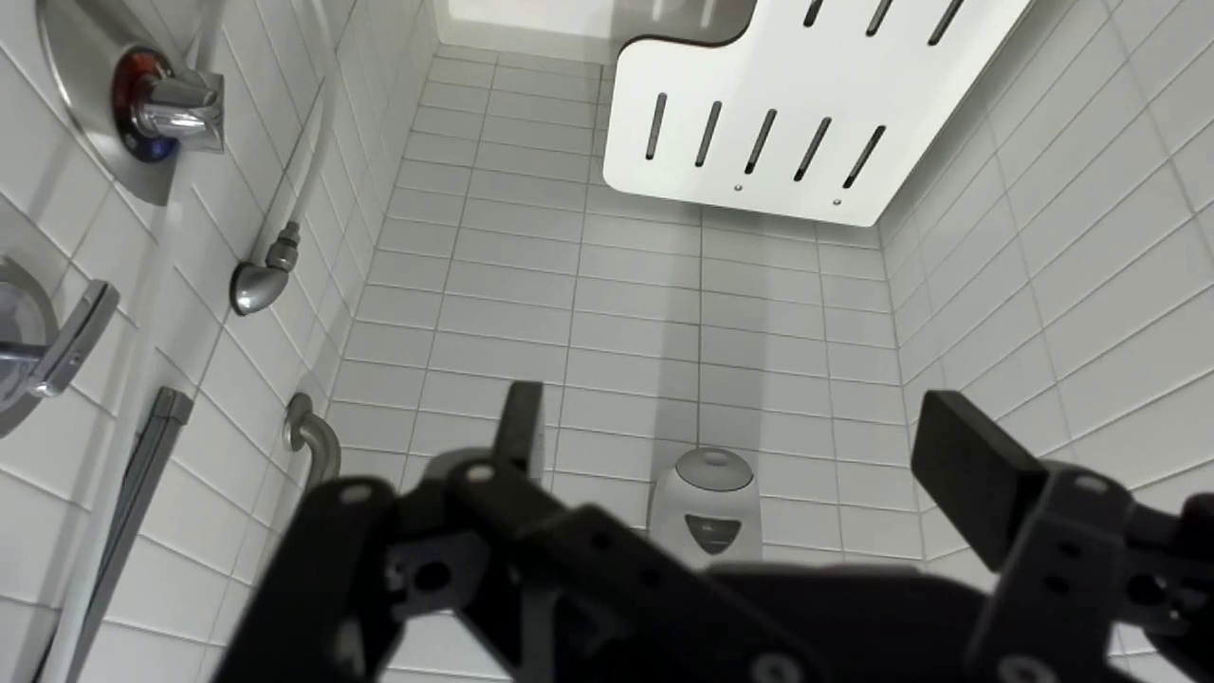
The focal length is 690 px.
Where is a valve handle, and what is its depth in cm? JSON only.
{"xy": [179, 109], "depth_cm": 56.6}
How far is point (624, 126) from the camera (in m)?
1.155
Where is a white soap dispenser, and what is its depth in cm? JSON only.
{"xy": [712, 501], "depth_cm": 91.5}
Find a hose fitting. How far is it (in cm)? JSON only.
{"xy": [265, 274], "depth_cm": 80.1}
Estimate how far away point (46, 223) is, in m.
0.493
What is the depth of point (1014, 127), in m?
0.954
